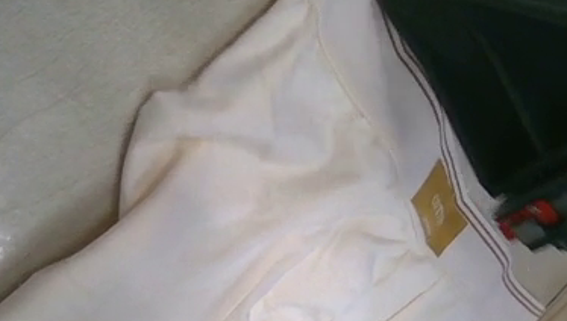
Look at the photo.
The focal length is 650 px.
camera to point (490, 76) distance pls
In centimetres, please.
22.0 cm
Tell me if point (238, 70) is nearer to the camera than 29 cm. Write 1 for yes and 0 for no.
1
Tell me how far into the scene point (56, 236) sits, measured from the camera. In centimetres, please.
21.6 cm
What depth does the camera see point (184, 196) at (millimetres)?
237 mm
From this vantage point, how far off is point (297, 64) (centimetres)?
24.2 cm
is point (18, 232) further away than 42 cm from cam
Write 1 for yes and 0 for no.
0
